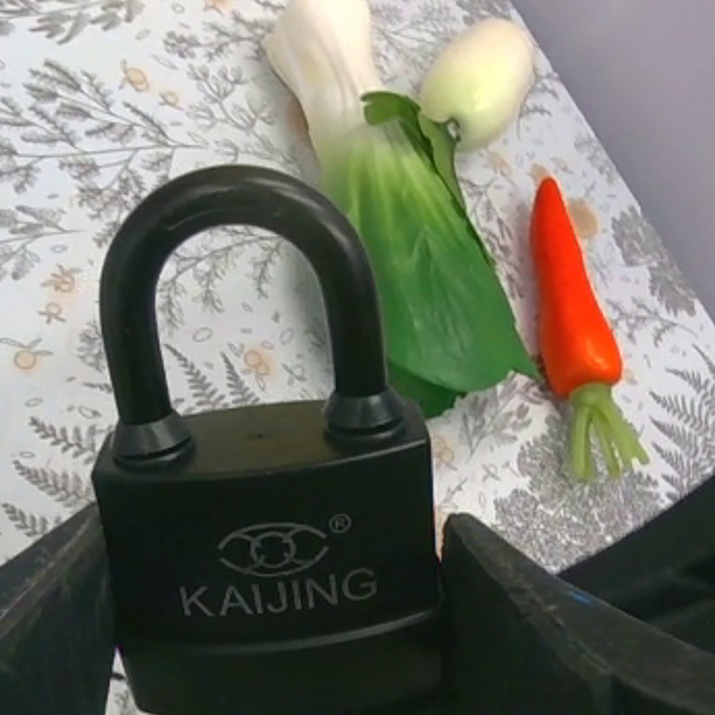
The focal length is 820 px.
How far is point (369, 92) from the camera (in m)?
0.382
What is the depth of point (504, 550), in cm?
12.3
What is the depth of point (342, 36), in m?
0.417
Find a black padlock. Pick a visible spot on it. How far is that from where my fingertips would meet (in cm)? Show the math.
Where the fingertips would meet: pixel (285, 530), depth ≈ 14.9 cm
Black padlock: pixel (270, 527), depth ≈ 12.1 cm
Ahead = object depth - fingertip depth = 12.1 - 14.9 = -2.8 cm
Right of the fingertips ≈ -0.2 cm
Down from the fingertips ≈ -0.4 cm
Straight-line distance = sqrt(ahead^2 + right^2 + down^2) = sqrt((-2.8)^2 + (-0.2)^2 + (-0.4)^2) = 2.8 cm
